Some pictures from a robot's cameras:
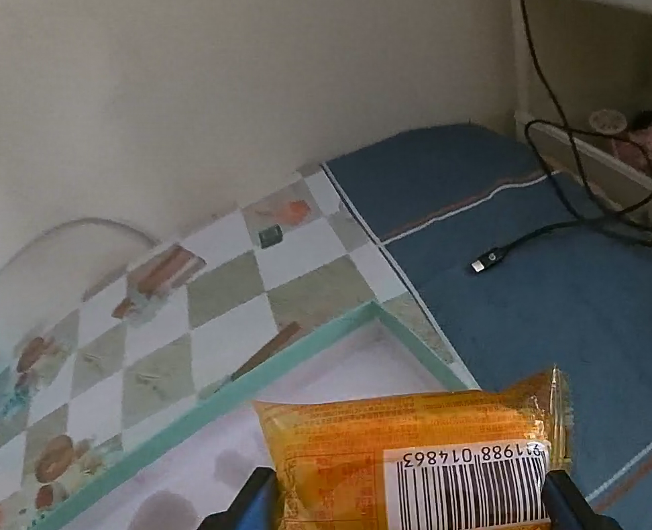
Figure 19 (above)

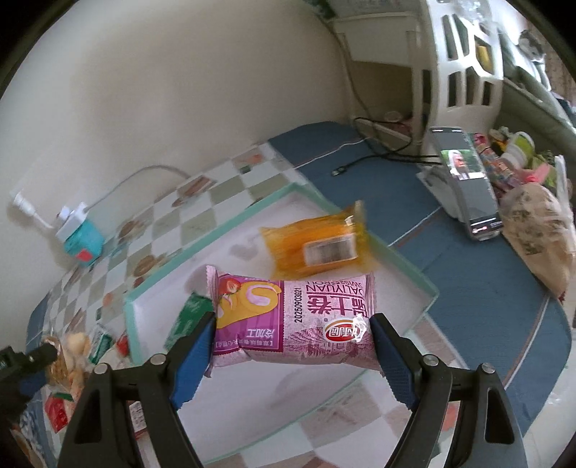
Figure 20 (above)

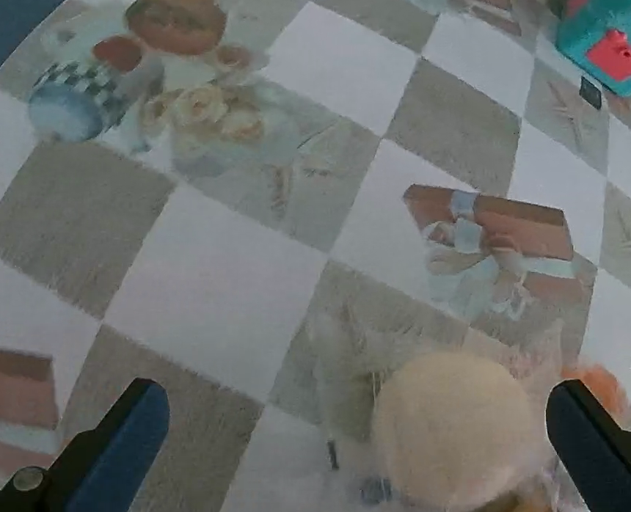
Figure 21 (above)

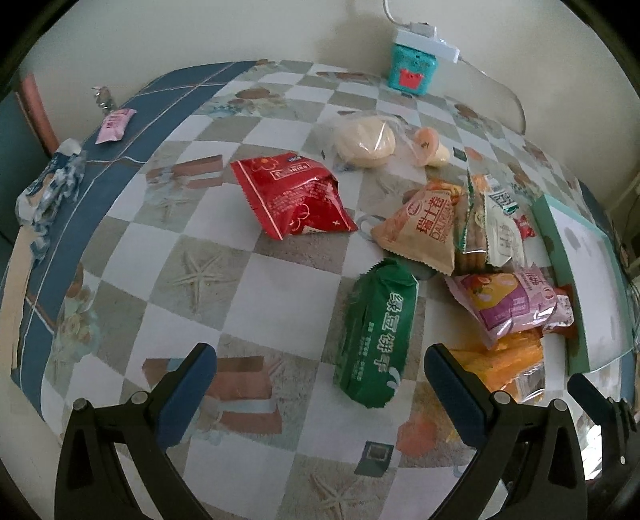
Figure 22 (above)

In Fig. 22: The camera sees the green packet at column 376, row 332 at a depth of 4.5 inches.
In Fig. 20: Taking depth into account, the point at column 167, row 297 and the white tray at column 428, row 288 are 12.1 inches apart.
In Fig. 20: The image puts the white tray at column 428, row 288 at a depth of 6.8 inches.
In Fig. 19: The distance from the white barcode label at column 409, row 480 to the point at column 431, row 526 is 0.5 inches.
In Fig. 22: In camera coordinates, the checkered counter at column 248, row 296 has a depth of 6.4 inches.
